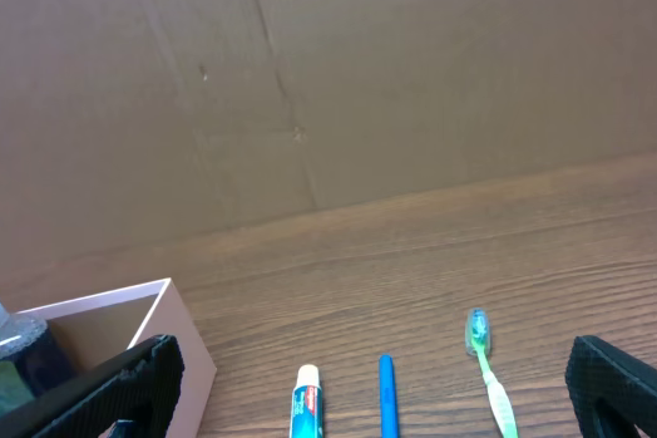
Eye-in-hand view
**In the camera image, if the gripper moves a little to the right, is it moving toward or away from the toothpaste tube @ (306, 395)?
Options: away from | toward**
away from

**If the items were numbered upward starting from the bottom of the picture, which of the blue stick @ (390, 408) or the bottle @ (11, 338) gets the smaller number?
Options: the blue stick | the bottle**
the blue stick

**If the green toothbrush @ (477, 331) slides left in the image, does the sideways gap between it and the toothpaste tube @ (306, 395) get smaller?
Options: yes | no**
yes

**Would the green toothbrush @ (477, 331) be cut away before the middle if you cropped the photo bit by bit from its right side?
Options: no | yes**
yes

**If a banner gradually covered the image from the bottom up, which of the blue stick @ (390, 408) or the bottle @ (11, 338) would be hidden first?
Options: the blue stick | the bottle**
the blue stick

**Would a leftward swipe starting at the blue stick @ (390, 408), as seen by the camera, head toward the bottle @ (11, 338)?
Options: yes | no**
yes

